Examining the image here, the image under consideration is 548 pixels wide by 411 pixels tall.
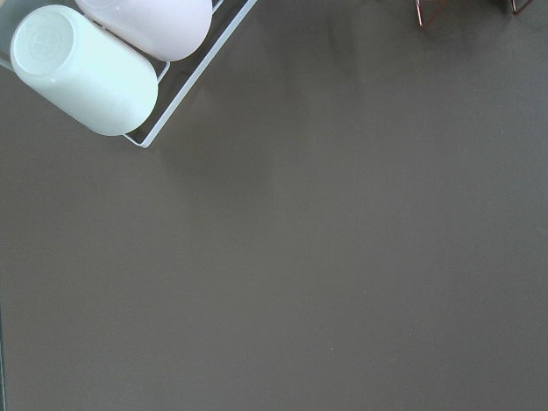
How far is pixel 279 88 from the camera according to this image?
39.6 cm

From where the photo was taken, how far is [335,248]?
1.268ft

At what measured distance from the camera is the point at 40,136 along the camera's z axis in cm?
41.4

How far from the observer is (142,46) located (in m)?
0.295

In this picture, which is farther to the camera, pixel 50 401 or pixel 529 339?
pixel 50 401

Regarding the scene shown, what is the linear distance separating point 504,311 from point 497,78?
21.7cm

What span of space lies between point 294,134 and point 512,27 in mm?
228

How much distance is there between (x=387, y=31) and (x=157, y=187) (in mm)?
268

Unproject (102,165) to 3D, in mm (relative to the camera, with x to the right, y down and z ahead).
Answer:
(-171, -40, 408)

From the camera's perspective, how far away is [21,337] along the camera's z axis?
41.0cm

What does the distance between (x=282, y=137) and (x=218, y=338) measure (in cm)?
20.4

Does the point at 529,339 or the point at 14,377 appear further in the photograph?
the point at 14,377

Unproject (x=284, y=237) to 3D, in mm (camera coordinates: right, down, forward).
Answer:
(10, 31, 391)

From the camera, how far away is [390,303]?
38.1 centimetres

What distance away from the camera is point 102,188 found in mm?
407

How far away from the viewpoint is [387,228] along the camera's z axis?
383 millimetres

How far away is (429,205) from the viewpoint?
0.381 meters

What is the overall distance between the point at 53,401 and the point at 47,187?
215 millimetres

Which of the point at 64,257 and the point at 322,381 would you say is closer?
the point at 322,381

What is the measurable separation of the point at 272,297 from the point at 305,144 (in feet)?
0.494

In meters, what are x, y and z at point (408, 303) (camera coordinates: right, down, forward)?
(0.125, 0.092, 0.379)
